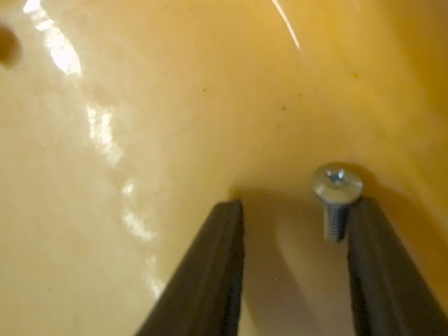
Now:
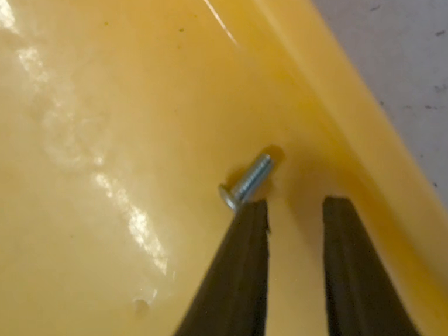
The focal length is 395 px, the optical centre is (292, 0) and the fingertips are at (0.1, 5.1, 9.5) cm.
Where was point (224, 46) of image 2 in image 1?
[329, 133]
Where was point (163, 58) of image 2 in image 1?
[261, 140]
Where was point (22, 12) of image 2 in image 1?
[118, 67]
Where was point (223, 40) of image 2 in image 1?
[329, 126]
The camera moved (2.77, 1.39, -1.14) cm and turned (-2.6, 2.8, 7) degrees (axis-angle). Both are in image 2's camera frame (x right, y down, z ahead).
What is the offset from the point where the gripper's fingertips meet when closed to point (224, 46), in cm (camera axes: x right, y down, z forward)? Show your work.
In image 1: (329, 133)
Lens distortion: small
Corrected for the turn = (329, 133) rotated by (2.6, -2.8, -7) degrees = (324, 109)
Disparity in x = 324 - 224 = 100 px
Pixels from centre = 324 - 292 = 32 px
Depth = (focal length * move right - pixels from centre * move ahead) / disparity = (395 * 2.77 - 32 * (-1.14)) / 100 = (1094.15 - (-36.48)) / 100 = 1130.63 / 100 = 11.3 cm
Right of the camera = (x - centre x) * depth / focal length = (224 - 292) * 11.3 / 395 = -1.9 cm
Down from the camera = (y - centre y) * depth / focal length = (46 - 0) * 11.3 / 395 = 1.3 cm
From the fingertips = (right, down, depth) - fingertips = (-1.9, 1.3, 11.3) - (0.1, 5.1, 9.5) = (-2.0, -3.8, 1.8) cm
Between the fingers? no
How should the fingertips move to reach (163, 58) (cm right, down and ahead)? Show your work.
In image 1: (261, 140)
Lens distortion: small
Corrected for the turn = (261, 140) rotated by (2.6, -2.8, -7) degrees = (258, 125)
Disparity in x = 258 - 163 = 95 px
Pixels from centre = 258 - 292 = -34 px
Depth = (focal length * move right - pixels from centre * move ahead) / disparity = (395 * 2.77 - (-34) * (-1.14)) / 95 = (1094.15 - 38.76) / 95 = 1055.39 / 95 = 11.1 cm
Right of the camera = (x - centre x) * depth / focal length = (163 - 292) * 11.1 / 395 = -3.6 cm
Down from the camera = (y - centre y) * depth / focal length = (58 - 0) * 11.1 / 395 = 1.6 cm
From the fingertips = (right, down, depth) - fingertips = (-3.6, 1.6, 11.1) - (0.1, 5.1, 9.5) = (-3.7, -3.5, 1.6) cm
Between the fingers? no
